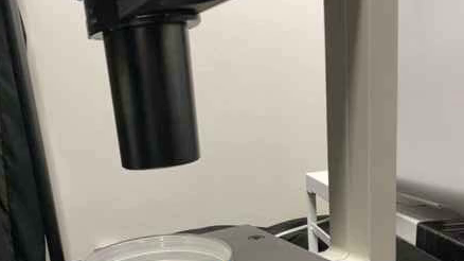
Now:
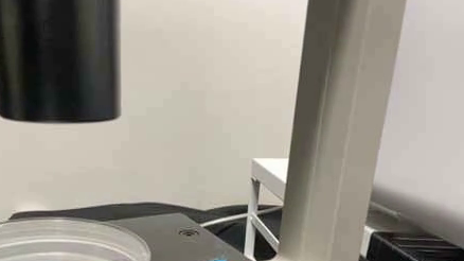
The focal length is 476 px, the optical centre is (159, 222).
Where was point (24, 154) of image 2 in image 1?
[101, 197]
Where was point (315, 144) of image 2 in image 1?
[346, 156]
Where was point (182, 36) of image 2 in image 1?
[230, 74]
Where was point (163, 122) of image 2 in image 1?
[222, 153]
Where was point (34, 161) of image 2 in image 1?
[110, 203]
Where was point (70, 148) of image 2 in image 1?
[140, 187]
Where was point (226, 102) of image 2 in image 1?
[278, 127]
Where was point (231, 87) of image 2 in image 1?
[282, 112]
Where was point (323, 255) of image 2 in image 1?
[365, 239]
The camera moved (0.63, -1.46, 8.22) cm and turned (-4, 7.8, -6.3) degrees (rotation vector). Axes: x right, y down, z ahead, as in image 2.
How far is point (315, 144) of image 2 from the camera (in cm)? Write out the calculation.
Same point in image 1: (346, 156)
Lens distortion: small
Corrected for the turn = (346, 156) rotated by (4, -7.8, 6.3) degrees = (284, 142)
Parallax in x = 284 − 315 = -31 px
Pixels from centre = 284 − 159 = 125 px
Depth = (focal length × move right − pixels from centre × move ahead) / parallax = (476 × 0.63 − 125 × 8.22) / (-31) = (299.88 − 1027.5) / (-31) = -727.62 / (-31) = 23.5 cm
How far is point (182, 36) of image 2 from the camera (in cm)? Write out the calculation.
Same point in image 1: (230, 74)
Lens distortion: small
Corrected for the turn = (230, 74) rotated by (4, -7.8, 6.3) degrees = (183, 44)
Parallax in y = 44 − 36 = 8 px, too small to triangulate
Estimated depth ≈ 95.8 cm
